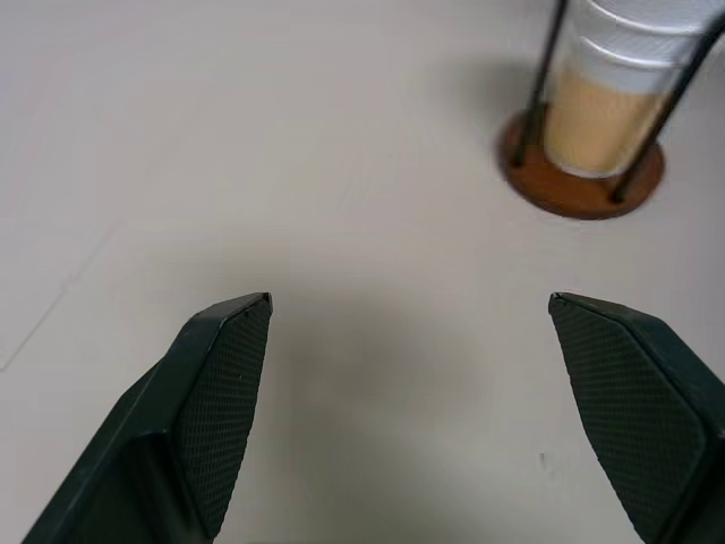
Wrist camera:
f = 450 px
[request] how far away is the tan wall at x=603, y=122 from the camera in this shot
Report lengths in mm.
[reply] 252 mm
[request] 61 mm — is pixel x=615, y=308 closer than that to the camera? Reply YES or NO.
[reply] NO
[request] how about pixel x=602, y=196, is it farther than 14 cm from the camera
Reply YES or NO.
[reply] YES
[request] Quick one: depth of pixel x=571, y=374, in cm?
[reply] 9.4 cm
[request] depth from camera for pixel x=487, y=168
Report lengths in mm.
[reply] 302 mm
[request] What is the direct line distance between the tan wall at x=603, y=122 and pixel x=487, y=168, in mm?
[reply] 74 mm
